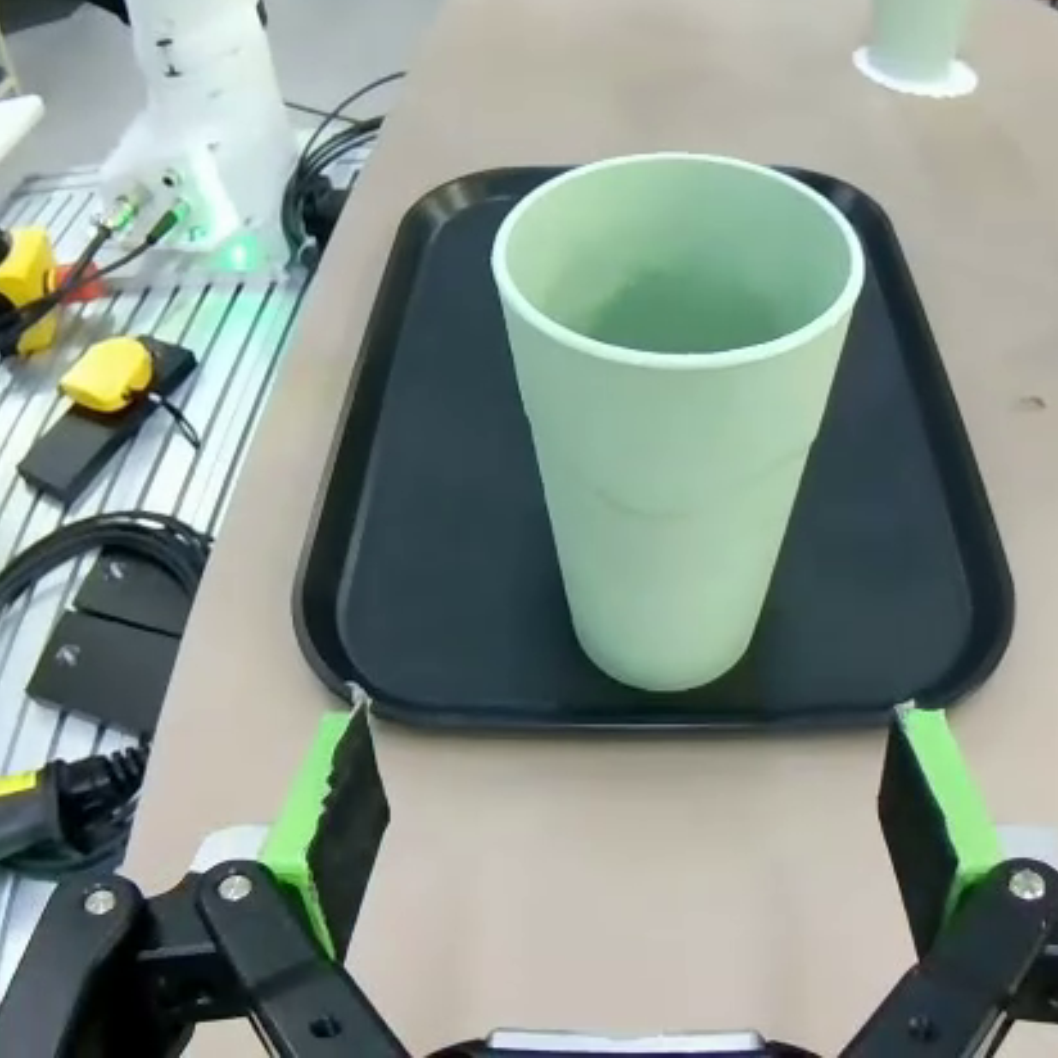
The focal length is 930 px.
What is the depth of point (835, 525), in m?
0.358
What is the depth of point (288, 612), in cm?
33.8
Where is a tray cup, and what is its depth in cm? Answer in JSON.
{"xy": [676, 288], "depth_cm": 26.7}
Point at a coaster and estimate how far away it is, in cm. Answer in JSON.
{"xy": [956, 83], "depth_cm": 63.0}
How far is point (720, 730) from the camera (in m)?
0.298
